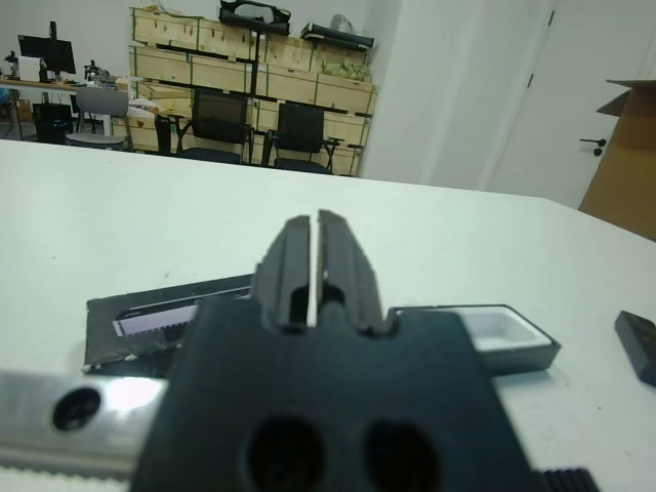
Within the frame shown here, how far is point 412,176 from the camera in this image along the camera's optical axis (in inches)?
112.86

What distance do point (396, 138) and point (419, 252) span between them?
2614 mm

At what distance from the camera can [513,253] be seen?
1.367 ft

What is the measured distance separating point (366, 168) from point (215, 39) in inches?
64.11

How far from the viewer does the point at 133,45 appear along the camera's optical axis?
7.653 feet

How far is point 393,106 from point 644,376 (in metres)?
2.760

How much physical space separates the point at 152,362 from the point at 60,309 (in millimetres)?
102

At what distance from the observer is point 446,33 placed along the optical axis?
7.769ft

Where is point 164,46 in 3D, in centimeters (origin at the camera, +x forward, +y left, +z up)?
(237.1, 117.5, 159.5)

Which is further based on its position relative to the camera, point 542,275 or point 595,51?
point 595,51

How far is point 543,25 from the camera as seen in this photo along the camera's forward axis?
2.322 m

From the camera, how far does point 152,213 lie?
0.345m

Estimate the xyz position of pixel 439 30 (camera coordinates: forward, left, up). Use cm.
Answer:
(236.1, -99.5, 171.8)

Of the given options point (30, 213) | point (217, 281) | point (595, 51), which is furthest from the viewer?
point (595, 51)

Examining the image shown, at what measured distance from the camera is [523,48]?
2398 millimetres

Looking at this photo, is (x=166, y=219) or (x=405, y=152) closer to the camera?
(x=166, y=219)

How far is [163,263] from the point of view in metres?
0.259

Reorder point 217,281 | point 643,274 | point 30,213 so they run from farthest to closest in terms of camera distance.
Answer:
point 643,274, point 30,213, point 217,281

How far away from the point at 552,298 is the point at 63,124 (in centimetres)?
313.3

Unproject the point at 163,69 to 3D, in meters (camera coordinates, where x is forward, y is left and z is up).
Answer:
(2.409, 1.199, 1.435)

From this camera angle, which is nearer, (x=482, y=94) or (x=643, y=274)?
(x=643, y=274)

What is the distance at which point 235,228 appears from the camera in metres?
0.347

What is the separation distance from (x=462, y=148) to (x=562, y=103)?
774mm
